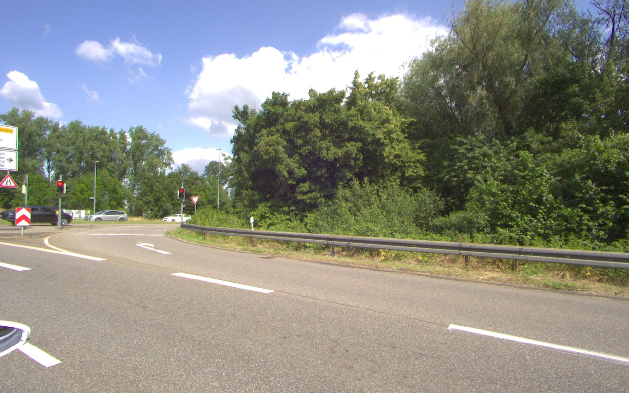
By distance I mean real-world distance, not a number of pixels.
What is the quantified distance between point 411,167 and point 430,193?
2440 mm

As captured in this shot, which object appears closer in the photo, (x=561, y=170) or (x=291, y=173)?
(x=561, y=170)

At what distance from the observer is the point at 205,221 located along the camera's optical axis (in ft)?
58.4

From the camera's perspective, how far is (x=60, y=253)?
980 cm

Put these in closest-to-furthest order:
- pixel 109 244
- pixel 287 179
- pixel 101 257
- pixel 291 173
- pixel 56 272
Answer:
pixel 56 272 < pixel 101 257 < pixel 109 244 < pixel 287 179 < pixel 291 173

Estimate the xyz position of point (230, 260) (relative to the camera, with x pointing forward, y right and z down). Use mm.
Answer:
(9716, -2553, 1691)

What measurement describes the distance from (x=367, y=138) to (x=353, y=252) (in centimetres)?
1361

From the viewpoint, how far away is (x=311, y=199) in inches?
857

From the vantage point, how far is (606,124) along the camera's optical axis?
40.7ft

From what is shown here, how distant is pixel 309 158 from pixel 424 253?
52.1 feet

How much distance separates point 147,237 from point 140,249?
5.86 m

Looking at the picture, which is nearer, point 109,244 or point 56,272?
point 56,272

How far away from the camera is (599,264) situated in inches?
259

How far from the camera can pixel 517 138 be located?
18985mm

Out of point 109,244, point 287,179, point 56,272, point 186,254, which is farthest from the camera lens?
point 287,179

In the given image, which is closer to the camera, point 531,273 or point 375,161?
point 531,273

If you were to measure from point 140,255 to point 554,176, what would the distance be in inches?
554

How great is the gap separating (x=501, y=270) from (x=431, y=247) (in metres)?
1.77

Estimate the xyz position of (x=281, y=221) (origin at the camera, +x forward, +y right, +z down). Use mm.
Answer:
(21719, -2283, 1218)

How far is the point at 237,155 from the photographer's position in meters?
37.8

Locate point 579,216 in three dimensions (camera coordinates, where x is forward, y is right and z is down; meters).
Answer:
(9.48, 7.79, 0.41)

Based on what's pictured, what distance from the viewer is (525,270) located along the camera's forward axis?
7.83 meters

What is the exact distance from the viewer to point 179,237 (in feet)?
57.2
